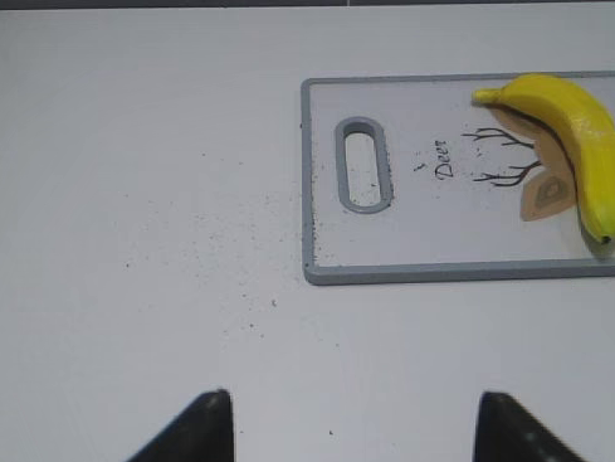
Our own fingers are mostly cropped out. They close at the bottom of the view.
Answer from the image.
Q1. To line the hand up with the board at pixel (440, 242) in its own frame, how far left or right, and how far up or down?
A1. Right: 6.5 cm, then down: 5.8 cm

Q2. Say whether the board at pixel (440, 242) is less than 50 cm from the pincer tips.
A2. Yes

